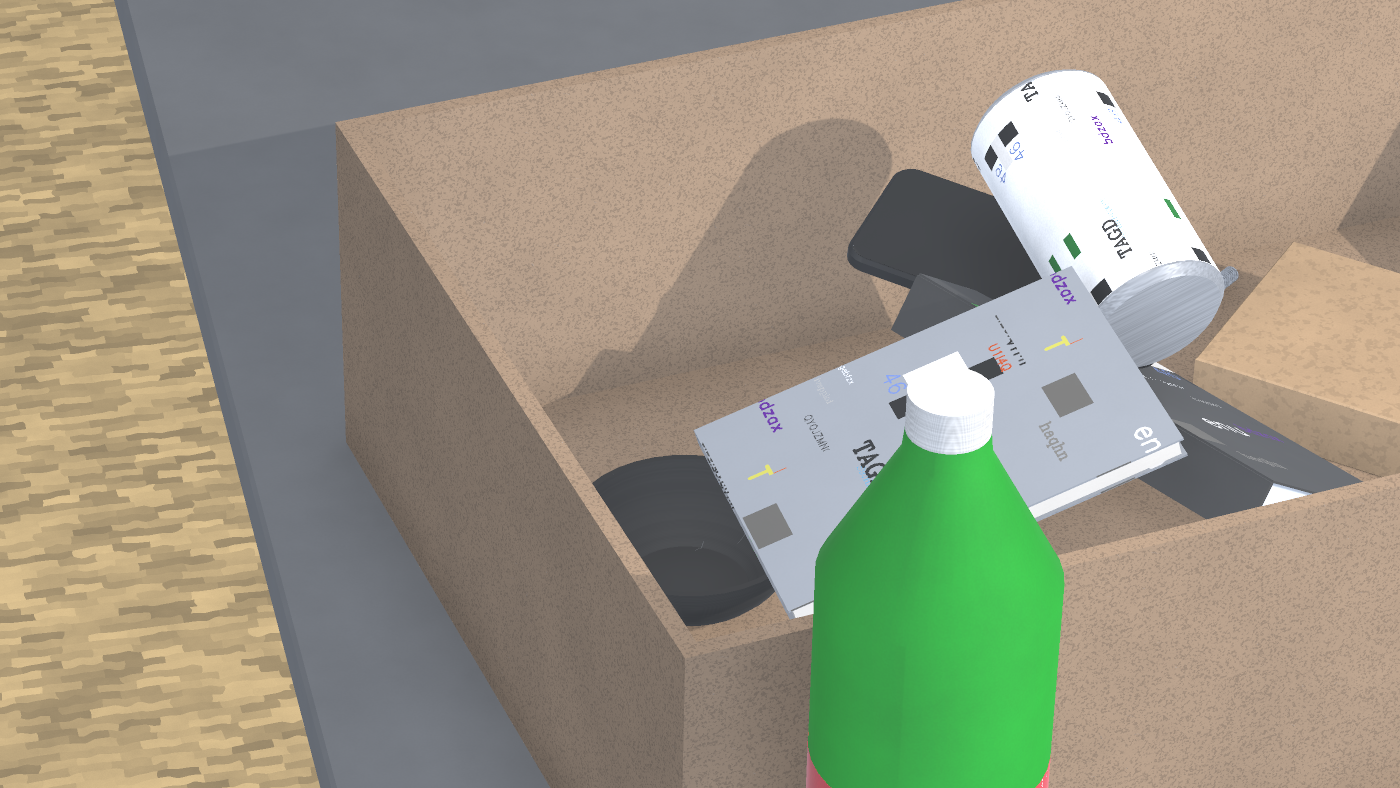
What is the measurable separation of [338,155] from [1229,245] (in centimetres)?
47.1

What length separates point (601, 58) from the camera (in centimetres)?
232.0

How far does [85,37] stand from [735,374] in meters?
2.053

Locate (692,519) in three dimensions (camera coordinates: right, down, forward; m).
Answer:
(-0.003, 0.055, 1.969)

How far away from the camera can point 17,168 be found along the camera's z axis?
384.7cm

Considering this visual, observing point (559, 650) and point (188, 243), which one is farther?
point (188, 243)

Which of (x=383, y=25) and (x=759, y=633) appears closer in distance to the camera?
(x=759, y=633)

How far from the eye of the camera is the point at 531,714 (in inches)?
72.61

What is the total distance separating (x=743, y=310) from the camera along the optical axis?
2.076 metres

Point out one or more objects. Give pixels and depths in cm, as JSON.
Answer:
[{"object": "book", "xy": [855, 414], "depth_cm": 184.7}]

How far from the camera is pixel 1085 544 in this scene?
1979 mm

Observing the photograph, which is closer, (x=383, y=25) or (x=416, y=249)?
(x=416, y=249)

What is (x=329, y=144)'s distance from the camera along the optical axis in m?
2.246

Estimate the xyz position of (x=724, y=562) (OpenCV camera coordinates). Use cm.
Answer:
(1.1, 7.3, 195.6)

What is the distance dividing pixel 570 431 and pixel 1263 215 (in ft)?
1.213

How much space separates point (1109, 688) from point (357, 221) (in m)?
0.415

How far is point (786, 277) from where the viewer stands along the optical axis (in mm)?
2075

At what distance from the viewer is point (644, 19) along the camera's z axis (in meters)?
2.354
